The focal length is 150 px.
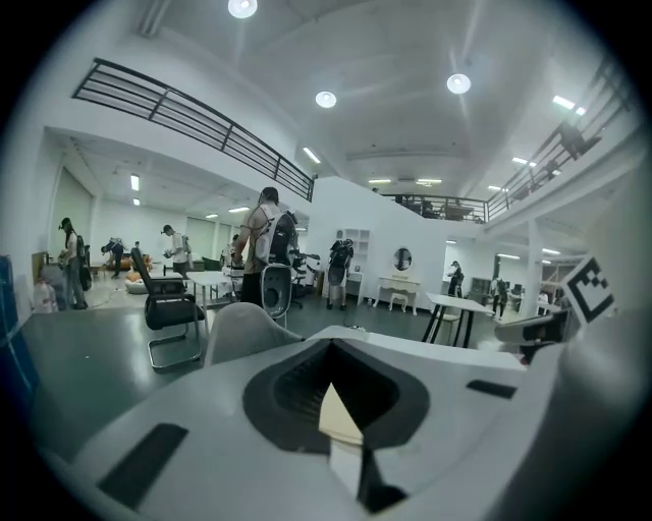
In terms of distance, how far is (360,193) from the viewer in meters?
4.160

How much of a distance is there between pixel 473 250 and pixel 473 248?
0.253 feet

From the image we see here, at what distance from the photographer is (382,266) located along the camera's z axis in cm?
384.7

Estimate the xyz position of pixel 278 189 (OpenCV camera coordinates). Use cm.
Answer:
(-134.6, -186.5, 376.8)

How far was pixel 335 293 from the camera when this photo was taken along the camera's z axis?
3.268 metres

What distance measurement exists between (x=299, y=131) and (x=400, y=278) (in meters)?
5.379

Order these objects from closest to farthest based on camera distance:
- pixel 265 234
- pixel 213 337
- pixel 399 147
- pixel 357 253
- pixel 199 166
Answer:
1. pixel 213 337
2. pixel 265 234
3. pixel 199 166
4. pixel 357 253
5. pixel 399 147

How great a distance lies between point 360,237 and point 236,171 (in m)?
3.297

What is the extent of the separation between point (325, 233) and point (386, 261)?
1.943 metres

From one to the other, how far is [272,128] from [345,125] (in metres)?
2.939

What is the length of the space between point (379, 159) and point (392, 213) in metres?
4.283

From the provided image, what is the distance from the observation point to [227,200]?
411.0 cm

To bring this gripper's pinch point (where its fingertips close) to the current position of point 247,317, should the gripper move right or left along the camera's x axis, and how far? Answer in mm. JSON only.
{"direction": "left", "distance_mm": 424}

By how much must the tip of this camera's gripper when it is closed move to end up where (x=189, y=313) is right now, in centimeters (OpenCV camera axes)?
(-126.0, 43.1, 95.6)

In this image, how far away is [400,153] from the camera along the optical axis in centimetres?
549.1

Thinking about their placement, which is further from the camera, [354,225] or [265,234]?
[354,225]

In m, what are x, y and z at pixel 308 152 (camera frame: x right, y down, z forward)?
(-0.943, -4.763, 5.953)

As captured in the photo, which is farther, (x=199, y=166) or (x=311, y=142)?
(x=311, y=142)

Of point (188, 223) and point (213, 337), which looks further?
point (188, 223)

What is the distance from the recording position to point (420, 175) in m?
6.507

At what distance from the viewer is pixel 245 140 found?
2675 mm

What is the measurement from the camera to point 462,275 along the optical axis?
4.187 meters

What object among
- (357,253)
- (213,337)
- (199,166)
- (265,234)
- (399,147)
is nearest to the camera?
(213,337)

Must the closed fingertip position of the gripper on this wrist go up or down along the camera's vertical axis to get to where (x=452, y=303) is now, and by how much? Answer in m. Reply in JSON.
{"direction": "down", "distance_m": 0.433}

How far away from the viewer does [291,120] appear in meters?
3.683

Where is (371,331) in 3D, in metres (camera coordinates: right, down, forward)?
(0.659, 1.127, 2.275)

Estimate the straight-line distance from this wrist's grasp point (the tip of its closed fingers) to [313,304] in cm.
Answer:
330.1
